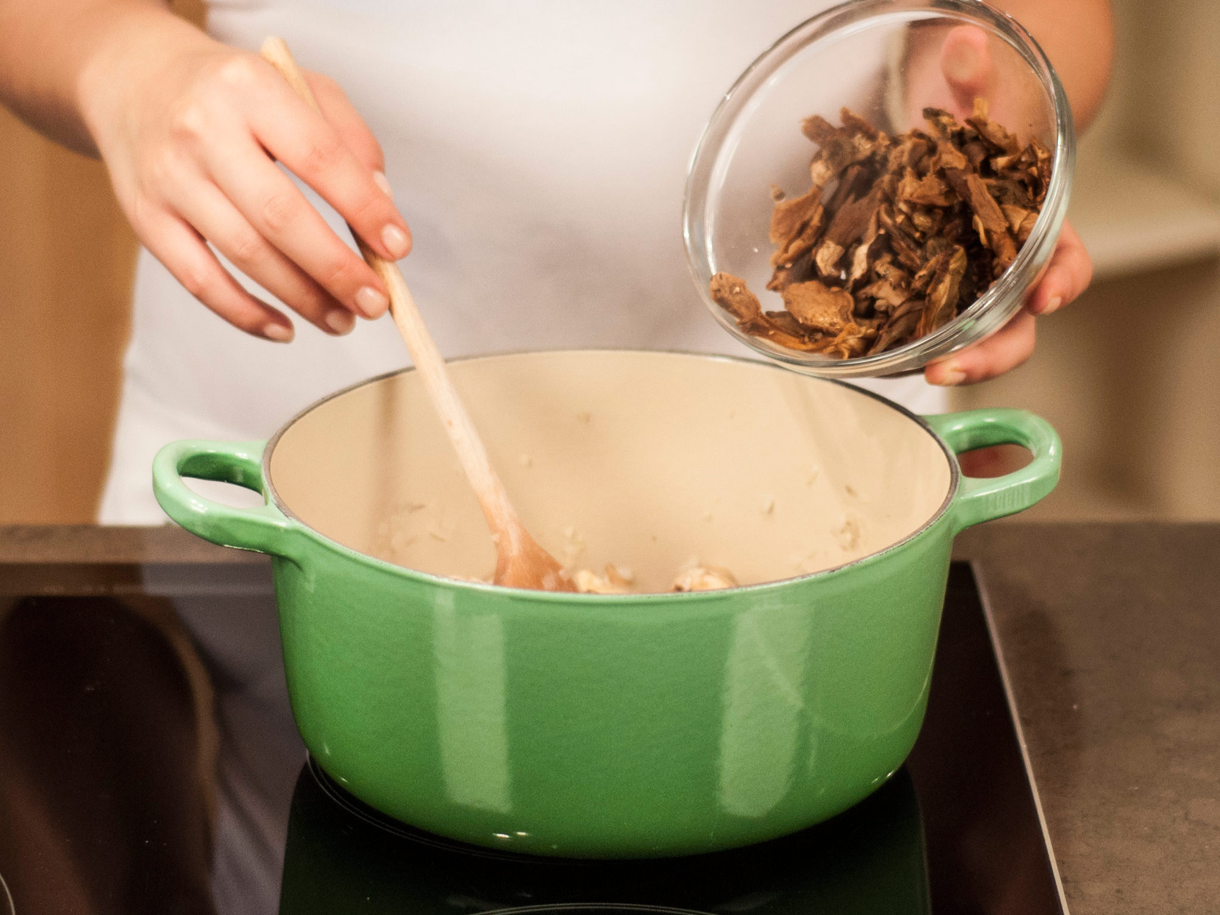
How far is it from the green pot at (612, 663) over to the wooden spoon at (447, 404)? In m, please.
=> About 0.179 metres.
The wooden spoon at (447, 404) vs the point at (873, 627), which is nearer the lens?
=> The point at (873, 627), it seems.
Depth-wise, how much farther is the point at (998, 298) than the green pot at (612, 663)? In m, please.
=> By about 0.108 metres.
